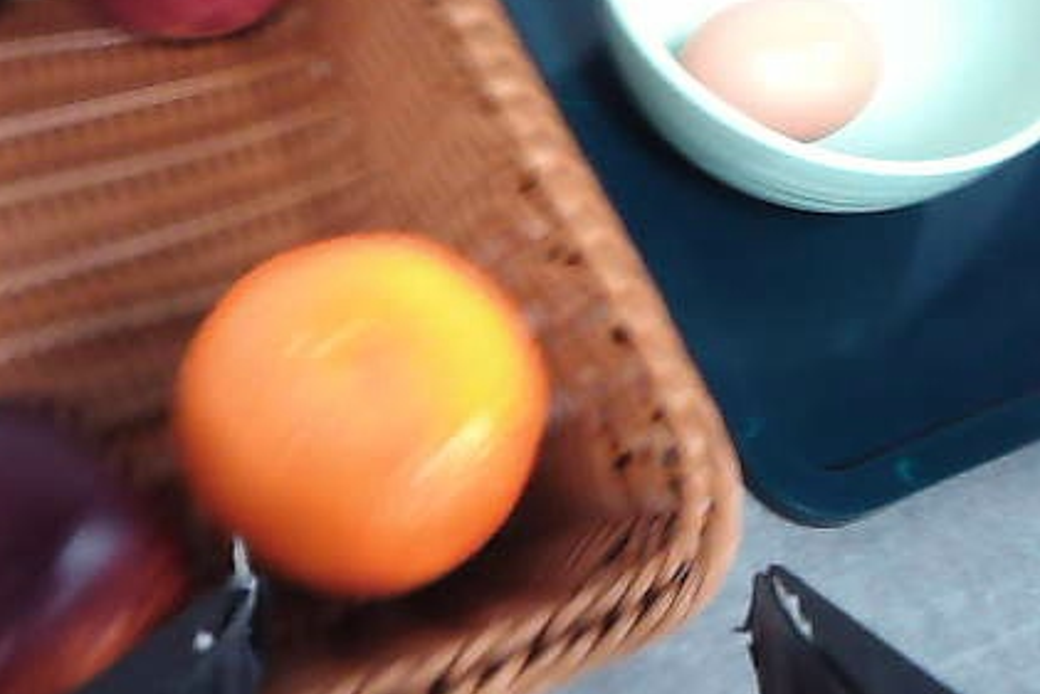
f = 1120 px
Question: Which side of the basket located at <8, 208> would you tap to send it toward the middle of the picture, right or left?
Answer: Left.

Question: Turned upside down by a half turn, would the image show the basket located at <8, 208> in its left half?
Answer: No.

